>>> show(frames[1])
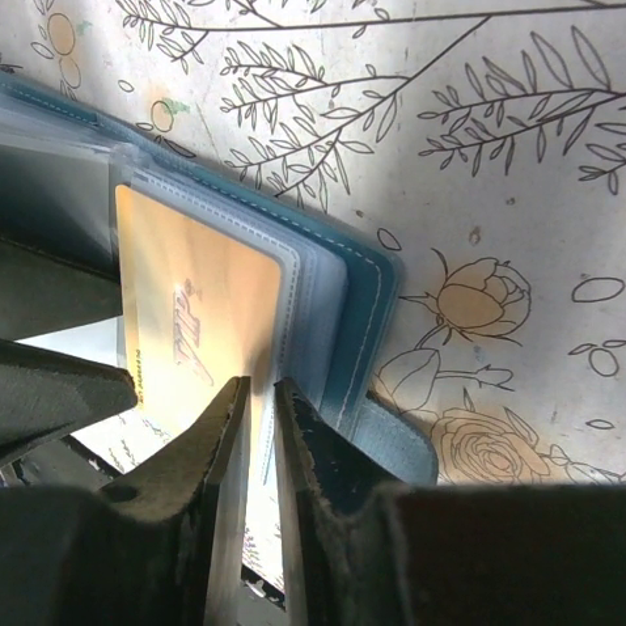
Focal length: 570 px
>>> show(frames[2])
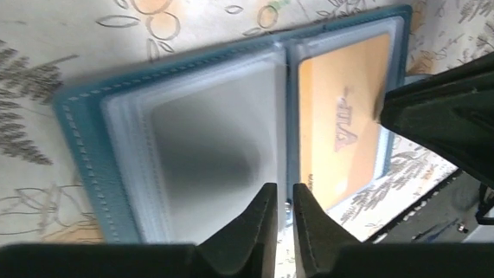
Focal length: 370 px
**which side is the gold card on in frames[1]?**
Left

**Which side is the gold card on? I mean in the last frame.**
Right

